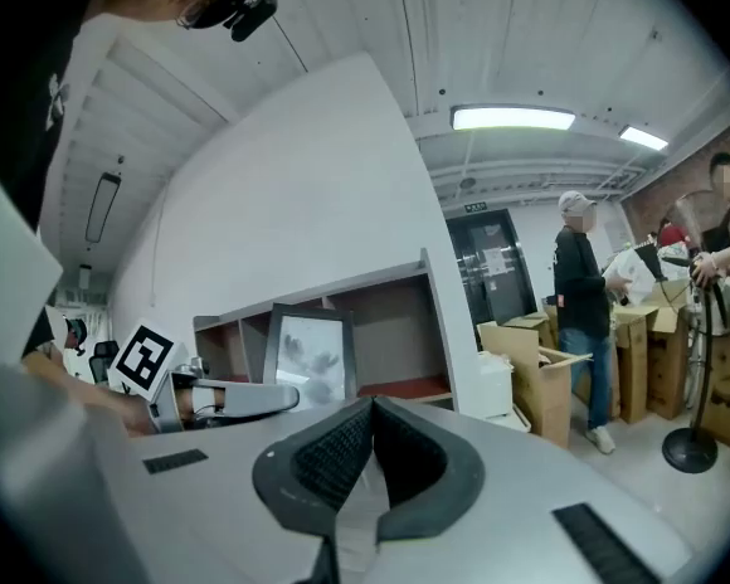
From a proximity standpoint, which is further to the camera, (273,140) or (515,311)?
(515,311)

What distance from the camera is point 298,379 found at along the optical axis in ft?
0.67

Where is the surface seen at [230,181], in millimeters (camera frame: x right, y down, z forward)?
(-739, -612, 854)

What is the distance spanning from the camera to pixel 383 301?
54.9 cm

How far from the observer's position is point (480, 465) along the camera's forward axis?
40mm

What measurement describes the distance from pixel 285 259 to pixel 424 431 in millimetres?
704

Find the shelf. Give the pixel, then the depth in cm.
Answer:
(383, 320), 54.2 cm

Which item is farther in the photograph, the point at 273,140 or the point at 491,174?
the point at 491,174

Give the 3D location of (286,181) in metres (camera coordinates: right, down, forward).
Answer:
(-0.335, -0.469, 0.721)

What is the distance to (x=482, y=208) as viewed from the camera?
2352mm

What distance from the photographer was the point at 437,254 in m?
0.53

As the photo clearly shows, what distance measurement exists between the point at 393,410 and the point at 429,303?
454 mm

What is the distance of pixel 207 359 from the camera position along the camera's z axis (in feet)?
2.04

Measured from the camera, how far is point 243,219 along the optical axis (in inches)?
30.26

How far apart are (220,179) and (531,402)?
2.11 m

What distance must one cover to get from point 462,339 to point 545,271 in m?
3.49

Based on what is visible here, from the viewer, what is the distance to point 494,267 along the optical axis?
292.8 cm

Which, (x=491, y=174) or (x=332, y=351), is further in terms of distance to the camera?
(x=491, y=174)
